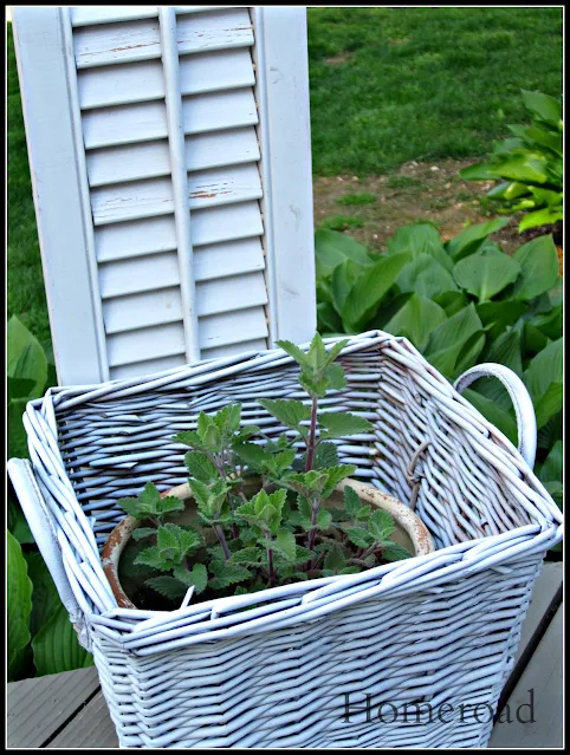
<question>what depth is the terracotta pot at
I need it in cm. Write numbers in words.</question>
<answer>one hundred thirty-four centimetres</answer>
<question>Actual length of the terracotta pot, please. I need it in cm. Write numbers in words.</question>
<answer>twenty-seven centimetres</answer>
